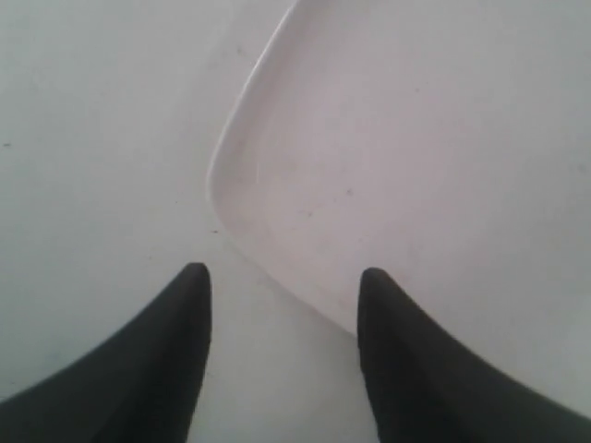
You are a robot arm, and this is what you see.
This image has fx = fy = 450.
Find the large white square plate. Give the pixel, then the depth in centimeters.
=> column 397, row 157, 23.6 cm
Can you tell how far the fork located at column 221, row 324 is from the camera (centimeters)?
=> Not found
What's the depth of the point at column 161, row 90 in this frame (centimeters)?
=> 22.3
